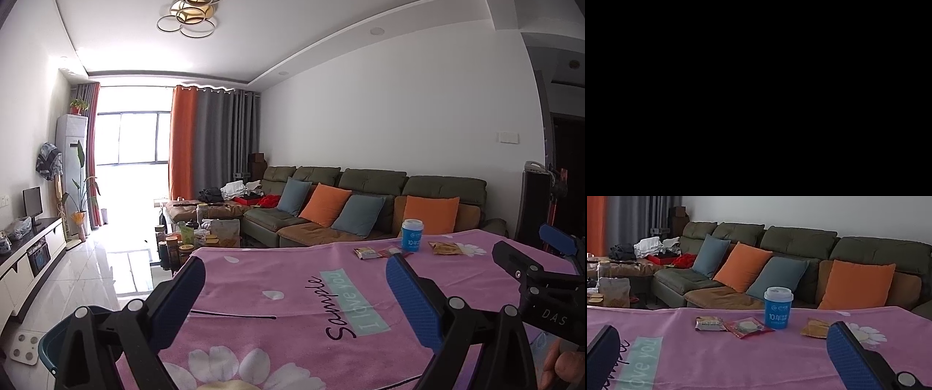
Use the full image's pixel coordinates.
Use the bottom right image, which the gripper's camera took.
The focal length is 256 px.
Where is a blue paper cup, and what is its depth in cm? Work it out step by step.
Position in the image: (778, 306)
Endpoints: (764, 308), (791, 308)
Size in pixels = 791 - 764 = 27 px
Actual size ≈ 5.4 cm
Distance = focal length * actual size / size in pixels = 256 * 5.4 / 27 = 51.2 cm
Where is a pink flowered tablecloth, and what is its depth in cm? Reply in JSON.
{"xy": [720, 384], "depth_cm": 30.2}
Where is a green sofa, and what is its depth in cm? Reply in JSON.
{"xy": [803, 268], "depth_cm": 167.1}
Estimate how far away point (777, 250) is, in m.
2.061
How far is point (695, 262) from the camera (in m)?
2.630
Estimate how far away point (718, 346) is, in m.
0.412
